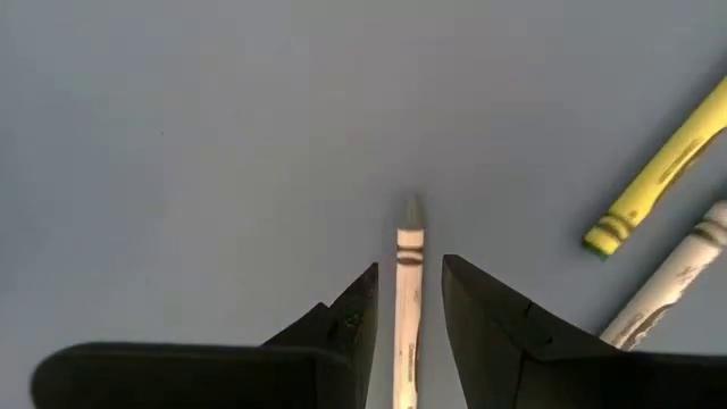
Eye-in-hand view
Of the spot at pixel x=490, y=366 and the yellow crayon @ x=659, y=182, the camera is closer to the spot at pixel x=490, y=366.
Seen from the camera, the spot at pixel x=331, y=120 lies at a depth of 12 cm.
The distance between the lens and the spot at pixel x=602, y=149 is 11 cm.
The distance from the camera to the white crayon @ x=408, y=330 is 12 cm.
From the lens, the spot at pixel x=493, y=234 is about 12 cm away.
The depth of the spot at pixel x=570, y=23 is 11 cm.
